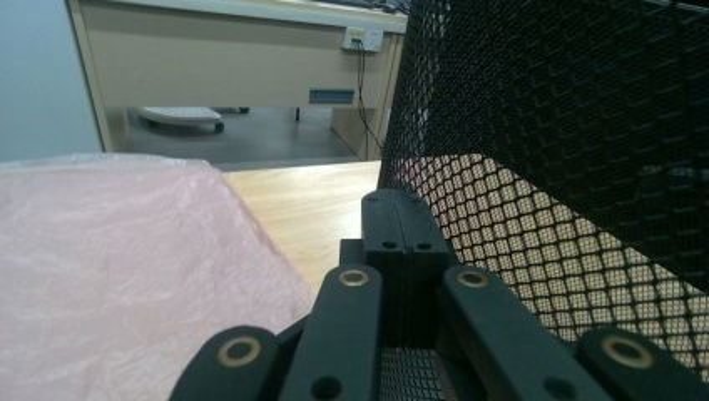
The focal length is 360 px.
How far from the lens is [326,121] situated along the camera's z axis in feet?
7.797

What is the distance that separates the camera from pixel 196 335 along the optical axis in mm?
289

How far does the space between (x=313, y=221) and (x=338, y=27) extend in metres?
1.234

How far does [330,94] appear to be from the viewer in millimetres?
1610

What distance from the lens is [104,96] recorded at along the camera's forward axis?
1.286m

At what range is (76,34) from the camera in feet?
3.755

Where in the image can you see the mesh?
[542, 167]

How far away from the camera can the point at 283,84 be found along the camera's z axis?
59.24 inches

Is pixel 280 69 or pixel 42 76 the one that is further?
pixel 280 69

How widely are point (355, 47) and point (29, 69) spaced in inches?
43.89

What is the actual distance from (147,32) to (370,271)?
4.828 feet

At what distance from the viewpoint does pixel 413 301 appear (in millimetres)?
83

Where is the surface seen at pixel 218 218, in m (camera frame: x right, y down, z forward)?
(-0.159, 0.020, 0.419)

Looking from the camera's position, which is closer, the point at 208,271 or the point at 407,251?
the point at 407,251

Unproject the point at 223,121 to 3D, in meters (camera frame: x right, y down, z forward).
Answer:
(-0.767, -0.459, 2.100)

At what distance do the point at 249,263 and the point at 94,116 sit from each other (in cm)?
129.0

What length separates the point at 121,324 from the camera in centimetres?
28.6

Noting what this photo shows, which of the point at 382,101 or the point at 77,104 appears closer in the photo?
the point at 77,104
